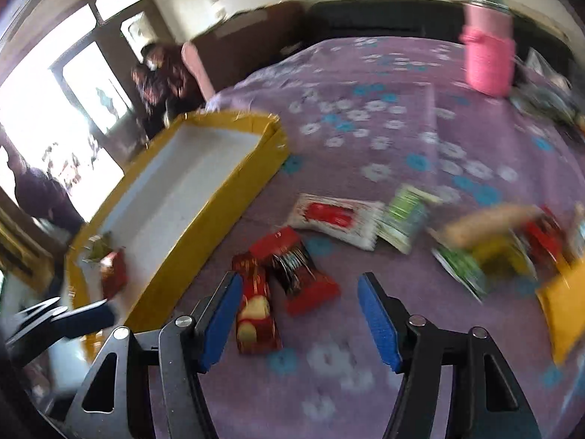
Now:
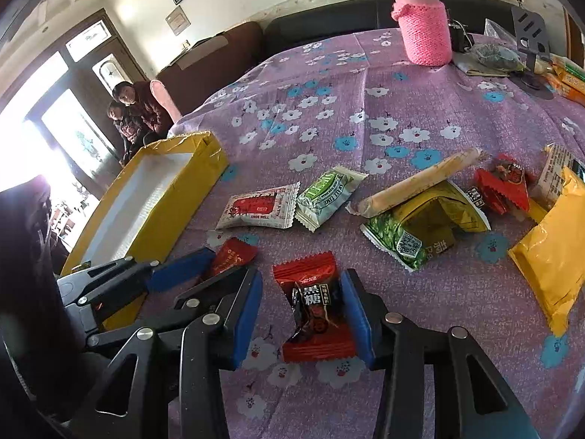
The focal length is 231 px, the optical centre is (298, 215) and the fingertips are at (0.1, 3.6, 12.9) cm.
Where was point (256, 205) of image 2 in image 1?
[334, 215]
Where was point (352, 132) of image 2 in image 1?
[423, 152]
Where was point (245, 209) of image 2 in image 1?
[321, 216]
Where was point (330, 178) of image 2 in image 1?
[413, 201]
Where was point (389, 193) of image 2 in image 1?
[472, 233]
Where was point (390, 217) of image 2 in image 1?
[469, 253]
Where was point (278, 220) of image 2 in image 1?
[358, 238]
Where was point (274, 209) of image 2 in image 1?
[355, 226]
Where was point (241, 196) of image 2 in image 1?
[316, 199]
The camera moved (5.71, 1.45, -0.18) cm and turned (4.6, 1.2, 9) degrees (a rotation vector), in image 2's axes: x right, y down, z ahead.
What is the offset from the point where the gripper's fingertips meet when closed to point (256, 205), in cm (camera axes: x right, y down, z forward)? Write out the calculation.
Match in image 1: (334, 215)
Lens distortion: small
With the camera's turn undone = (334, 215) rotated by (-4.6, -1.2, -9) degrees = (330, 228)
Disparity in x = 330 - 256 = 74 px
Pixels from centre = 330 - 298 = 32 px
Depth = (focal length * move right - pixels from centre * move ahead) / disparity = (231 * 5.71 - 32 * (-0.18)) / 74 = (1319.01 - (-5.76)) / 74 = 1324.77 / 74 = 17.9 cm
Right of the camera = (x - centre x) * depth / focal length = (256 - 298) * 17.9 / 231 = -3.3 cm
Down from the camera = (y - centre y) * depth / focal length = (205 - 215) * 17.9 / 231 = -0.8 cm
Offset = (right, down, depth) - fingertips = (-3.3, -0.8, 17.9) - (0.1, 3.6, 12.9) = (-3.4, -4.4, 5.0) cm
Is that point where the fingertips would close? no
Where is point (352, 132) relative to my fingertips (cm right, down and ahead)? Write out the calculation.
Match in image 1: (423, 152)
Lens distortion: too large to triangulate
Depth ~ 20.3 cm
Right of the camera ~ 5.1 cm
Down from the camera ~ -7.8 cm
Offset = (right, down, depth) - fingertips = (5.1, -7.8, 20.3) - (0.1, 3.6, 12.9) = (5.0, -11.4, 7.4) cm
Is that point where the fingertips would close? no
